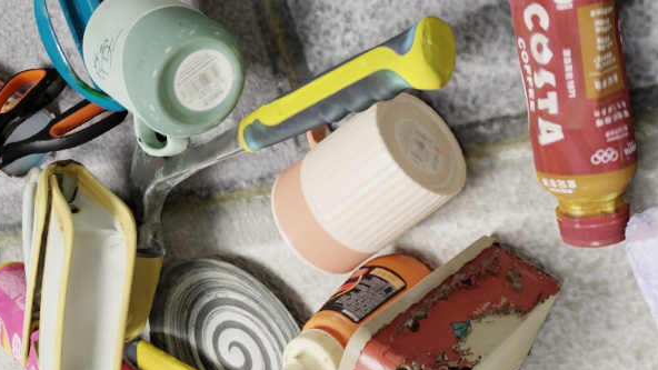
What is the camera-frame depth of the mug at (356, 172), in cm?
67.7
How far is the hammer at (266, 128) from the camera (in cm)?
68.4
